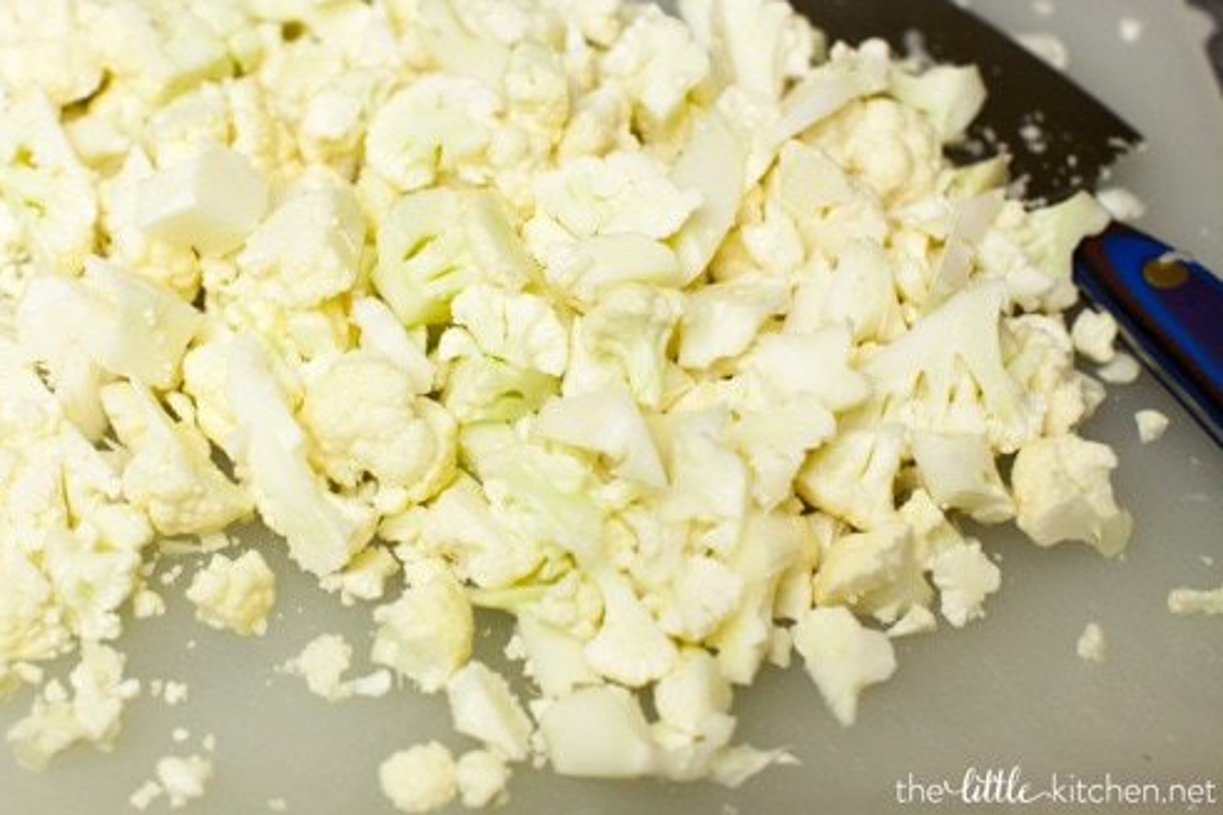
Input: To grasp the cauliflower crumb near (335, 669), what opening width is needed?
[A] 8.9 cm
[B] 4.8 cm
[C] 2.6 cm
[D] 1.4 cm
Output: D
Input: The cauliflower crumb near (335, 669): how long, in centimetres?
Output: 2.1 cm.
